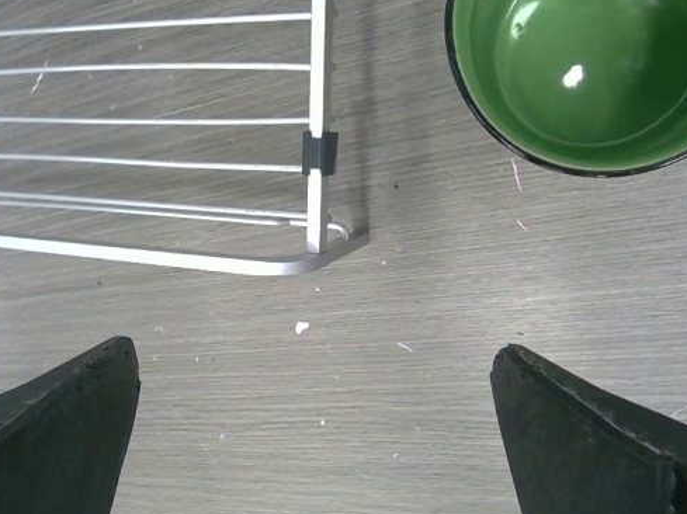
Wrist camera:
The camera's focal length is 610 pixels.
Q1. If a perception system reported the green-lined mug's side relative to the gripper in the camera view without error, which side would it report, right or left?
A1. Right

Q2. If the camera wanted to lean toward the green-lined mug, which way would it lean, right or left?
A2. Right

